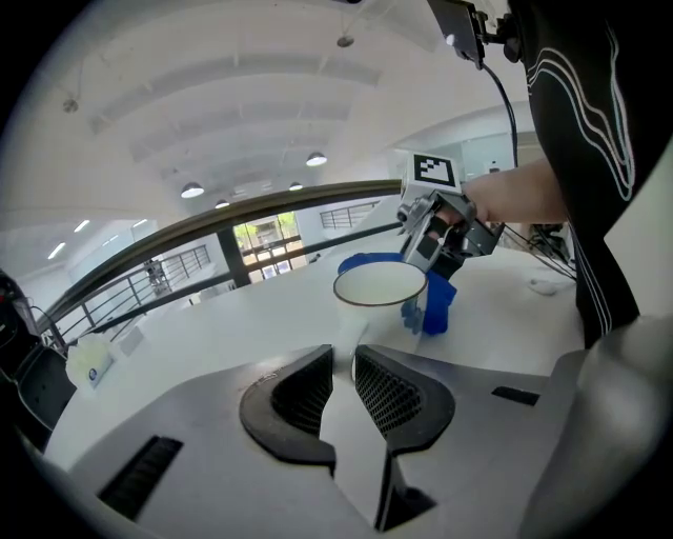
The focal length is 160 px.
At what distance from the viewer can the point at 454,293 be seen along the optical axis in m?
0.18

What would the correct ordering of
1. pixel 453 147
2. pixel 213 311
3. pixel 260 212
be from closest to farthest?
pixel 213 311 → pixel 260 212 → pixel 453 147

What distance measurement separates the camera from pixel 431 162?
6.45 inches

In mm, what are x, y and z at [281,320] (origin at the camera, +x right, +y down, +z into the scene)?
(-107, 93, 269)

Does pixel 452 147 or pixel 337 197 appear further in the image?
pixel 452 147

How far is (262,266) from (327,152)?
15.683 ft

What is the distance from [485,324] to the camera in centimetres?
16.2

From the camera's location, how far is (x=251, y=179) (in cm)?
426.5

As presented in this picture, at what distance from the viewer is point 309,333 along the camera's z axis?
23.0cm

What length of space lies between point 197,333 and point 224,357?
13.4 cm

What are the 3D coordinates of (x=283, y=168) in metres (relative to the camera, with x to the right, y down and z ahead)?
(-1.783, -3.113, 4.326)

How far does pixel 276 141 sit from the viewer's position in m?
3.12

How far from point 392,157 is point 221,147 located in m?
3.95

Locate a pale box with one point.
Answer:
[90, 360]

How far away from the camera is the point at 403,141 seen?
268.7 cm

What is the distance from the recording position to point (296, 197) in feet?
1.75

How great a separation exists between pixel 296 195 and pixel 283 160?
4.70 metres

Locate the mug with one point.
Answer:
(380, 299)

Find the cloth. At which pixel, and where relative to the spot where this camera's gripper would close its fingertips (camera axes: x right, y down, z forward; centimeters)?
(435, 306), offset (10.7, -0.7, 6.3)

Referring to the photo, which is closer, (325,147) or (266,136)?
(266,136)
